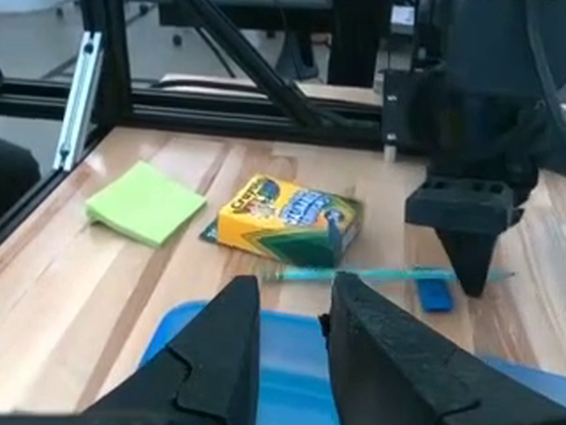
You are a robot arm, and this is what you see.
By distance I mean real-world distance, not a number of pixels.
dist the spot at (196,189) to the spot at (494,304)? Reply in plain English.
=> Best guess: 0.274 m.
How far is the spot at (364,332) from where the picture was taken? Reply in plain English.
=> Its depth is about 0.085 m.
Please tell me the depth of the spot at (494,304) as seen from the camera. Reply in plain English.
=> About 0.417 m.
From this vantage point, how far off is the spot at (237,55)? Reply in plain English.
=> I'd say 0.588 m.
